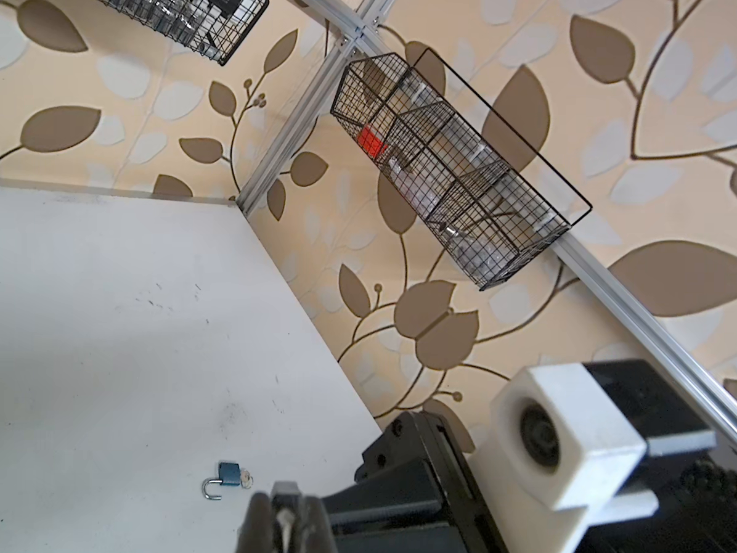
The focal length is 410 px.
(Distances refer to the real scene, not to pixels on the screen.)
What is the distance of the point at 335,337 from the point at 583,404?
0.762 metres

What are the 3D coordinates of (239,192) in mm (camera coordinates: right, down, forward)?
(-305, -183, 927)

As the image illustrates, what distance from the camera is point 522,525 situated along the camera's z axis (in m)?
0.165

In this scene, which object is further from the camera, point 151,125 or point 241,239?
point 241,239

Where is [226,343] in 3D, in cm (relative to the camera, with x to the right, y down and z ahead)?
(-22.7, 9.9, 61.9)

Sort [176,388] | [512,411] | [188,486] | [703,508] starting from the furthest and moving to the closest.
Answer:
[176,388]
[188,486]
[703,508]
[512,411]

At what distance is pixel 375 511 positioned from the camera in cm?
15.8

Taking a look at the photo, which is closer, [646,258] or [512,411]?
[512,411]

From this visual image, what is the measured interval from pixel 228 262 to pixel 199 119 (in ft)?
0.808

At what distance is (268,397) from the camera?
24.00 inches

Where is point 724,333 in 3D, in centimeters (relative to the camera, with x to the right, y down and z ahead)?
(43.0, 6.8, 60.6)

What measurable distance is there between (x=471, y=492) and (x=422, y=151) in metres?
0.564

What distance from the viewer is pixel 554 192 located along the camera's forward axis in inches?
26.30

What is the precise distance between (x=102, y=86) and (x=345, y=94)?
0.408 meters

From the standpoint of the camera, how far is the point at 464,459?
199 mm

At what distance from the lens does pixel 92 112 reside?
0.554m

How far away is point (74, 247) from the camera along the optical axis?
52.1 cm

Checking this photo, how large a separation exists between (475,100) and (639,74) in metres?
0.203

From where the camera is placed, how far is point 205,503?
17.45 inches

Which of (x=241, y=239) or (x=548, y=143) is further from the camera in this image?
(x=241, y=239)

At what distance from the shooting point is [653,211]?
63.0cm

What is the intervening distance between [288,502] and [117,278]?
0.576 meters

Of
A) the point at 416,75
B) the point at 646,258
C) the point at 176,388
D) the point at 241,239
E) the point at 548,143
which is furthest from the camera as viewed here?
the point at 241,239
